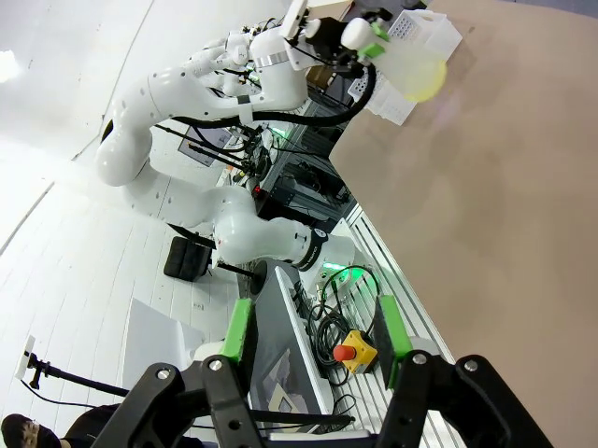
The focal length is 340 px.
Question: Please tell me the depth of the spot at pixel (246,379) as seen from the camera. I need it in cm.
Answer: approx. 11cm

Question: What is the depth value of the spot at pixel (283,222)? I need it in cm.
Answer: approx. 86cm

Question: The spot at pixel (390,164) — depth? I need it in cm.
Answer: approx. 72cm

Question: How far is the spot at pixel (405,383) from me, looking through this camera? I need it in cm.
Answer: approx. 9cm

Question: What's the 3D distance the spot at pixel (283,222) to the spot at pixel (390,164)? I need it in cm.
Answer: approx. 30cm

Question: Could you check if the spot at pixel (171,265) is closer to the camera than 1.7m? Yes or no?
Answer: no

